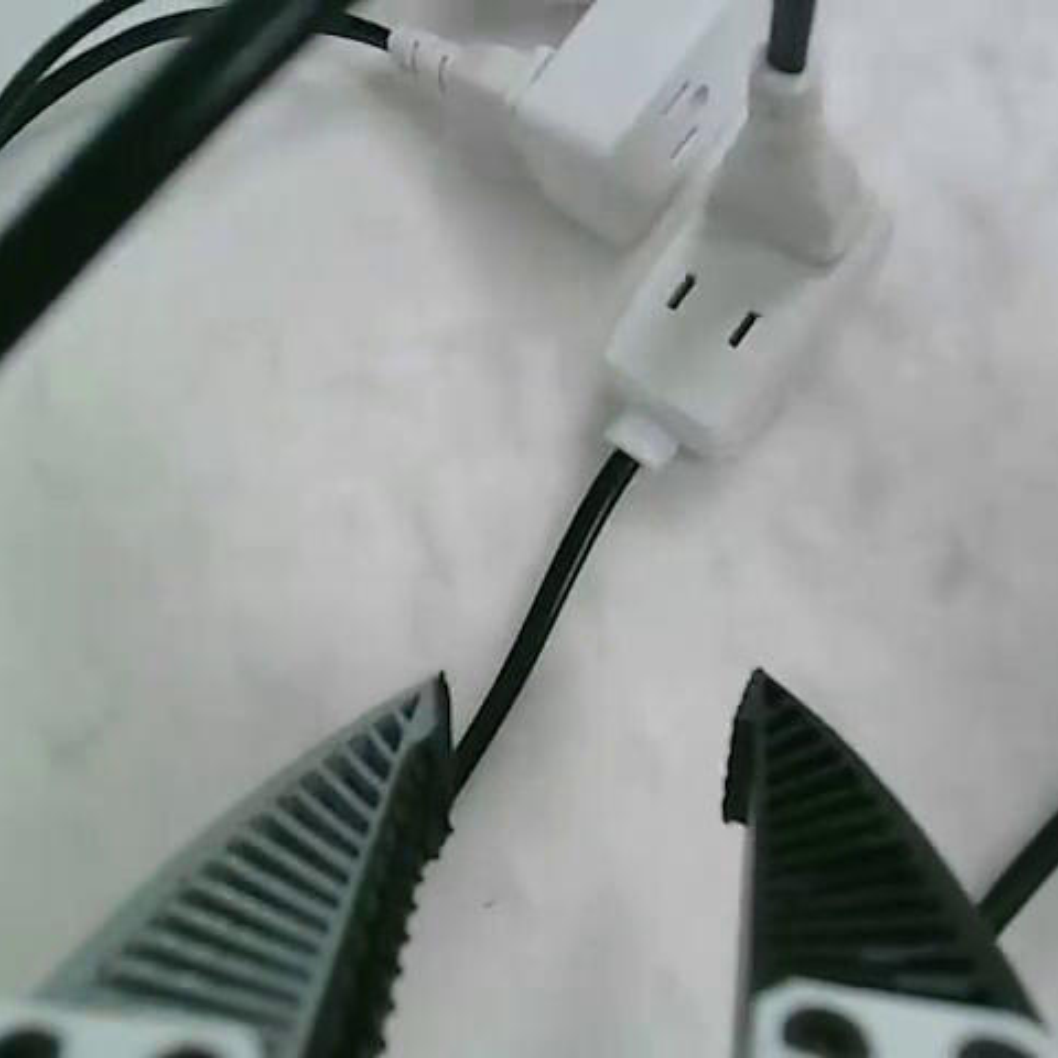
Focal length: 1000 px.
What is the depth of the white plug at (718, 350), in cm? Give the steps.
True size ≈ 5.1 cm
Edge pixels: (657, 466), (832, 135)
Apparent size = sqrt((832 - 657)^2 + (466 - 135)^2) = 374 px
Distance from the camera = focal length * true size / apparent size = 1000 * 5.1 / 374 = 13.6 cm
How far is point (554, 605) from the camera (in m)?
0.158
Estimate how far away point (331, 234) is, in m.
0.180
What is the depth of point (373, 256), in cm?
17.7
